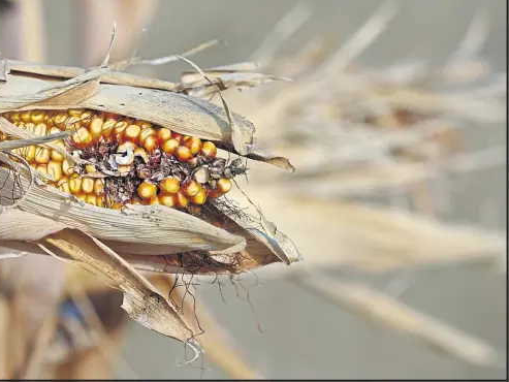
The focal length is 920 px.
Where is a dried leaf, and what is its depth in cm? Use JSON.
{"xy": [127, 281], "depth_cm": 44.7}
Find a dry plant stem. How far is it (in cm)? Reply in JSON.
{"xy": [402, 319], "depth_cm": 79.3}
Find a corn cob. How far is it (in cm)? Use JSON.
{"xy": [124, 161], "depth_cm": 42.6}
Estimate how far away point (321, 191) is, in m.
0.760
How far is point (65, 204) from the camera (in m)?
0.437
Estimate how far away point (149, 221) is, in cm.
42.8
